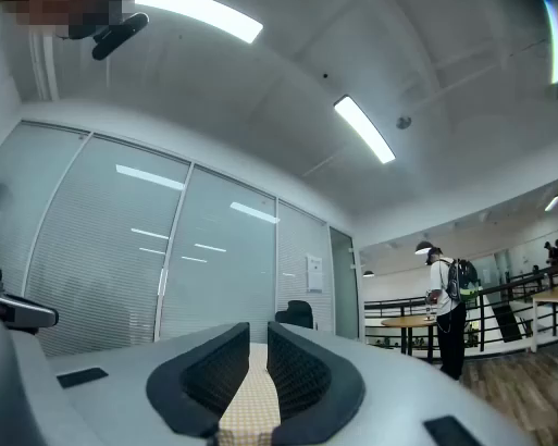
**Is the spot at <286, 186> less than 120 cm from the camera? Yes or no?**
No

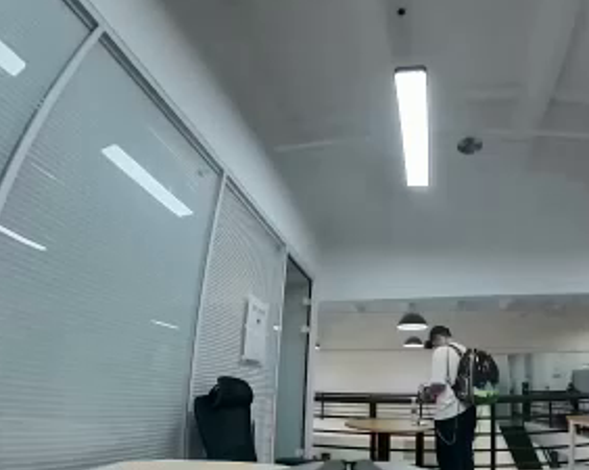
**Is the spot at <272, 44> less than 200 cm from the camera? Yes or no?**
No

